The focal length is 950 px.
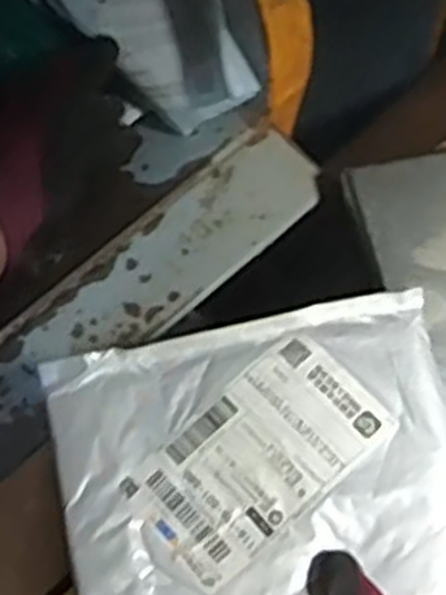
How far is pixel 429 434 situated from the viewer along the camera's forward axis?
475mm

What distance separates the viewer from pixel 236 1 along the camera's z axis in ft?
1.86

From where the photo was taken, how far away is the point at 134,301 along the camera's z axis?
1.941ft

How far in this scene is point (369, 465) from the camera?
18.53 inches

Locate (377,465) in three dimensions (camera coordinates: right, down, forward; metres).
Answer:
(0.076, 0.083, 0.470)

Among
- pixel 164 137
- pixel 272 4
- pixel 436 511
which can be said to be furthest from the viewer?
pixel 164 137

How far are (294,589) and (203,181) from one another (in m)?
0.28

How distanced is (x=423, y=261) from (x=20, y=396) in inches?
10.12

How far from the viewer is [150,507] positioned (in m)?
0.47

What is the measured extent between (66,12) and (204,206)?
6.19 inches

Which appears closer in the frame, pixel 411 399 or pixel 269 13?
pixel 411 399

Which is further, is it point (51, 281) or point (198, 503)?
point (51, 281)

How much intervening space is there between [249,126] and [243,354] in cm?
19.8

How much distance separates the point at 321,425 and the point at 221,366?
2.38 inches

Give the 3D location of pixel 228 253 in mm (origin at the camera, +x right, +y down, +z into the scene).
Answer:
(3, -28, 609)

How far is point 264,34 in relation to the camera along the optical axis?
574 mm

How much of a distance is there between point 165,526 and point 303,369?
0.353ft

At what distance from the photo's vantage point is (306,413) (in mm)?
485

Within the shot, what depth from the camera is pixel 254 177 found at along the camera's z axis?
622mm

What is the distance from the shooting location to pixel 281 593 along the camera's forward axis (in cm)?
45.3

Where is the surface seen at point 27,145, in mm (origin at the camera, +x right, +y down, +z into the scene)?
(-109, -85, 528)

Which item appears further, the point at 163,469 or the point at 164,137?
the point at 164,137

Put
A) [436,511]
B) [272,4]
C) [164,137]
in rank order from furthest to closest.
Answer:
[164,137] > [272,4] > [436,511]
